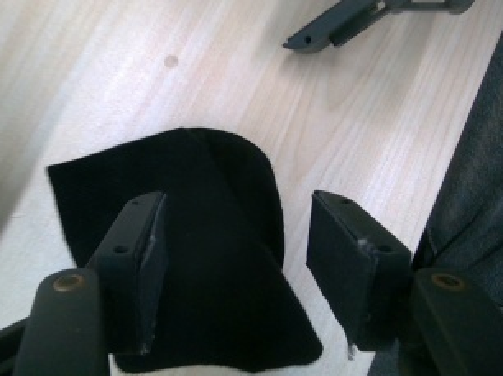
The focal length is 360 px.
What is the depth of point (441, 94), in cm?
18.9
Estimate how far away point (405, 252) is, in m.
0.071
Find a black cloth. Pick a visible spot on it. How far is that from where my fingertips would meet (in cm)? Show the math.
Where the fingertips would meet: pixel (236, 217), depth ≈ 11.2 cm
Black cloth: pixel (234, 324), depth ≈ 15.2 cm
Forward = object depth - fingertip depth = 15.2 - 11.2 = 4.0 cm
Right of the fingertips ≈ 0.3 cm
Down from the fingertips ≈ 4.8 cm
Straight-line distance = √(forward² + right² + down²) = √(4.0² + 0.3² + 4.8²) = 6.3 cm
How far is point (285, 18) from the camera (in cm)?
18.0
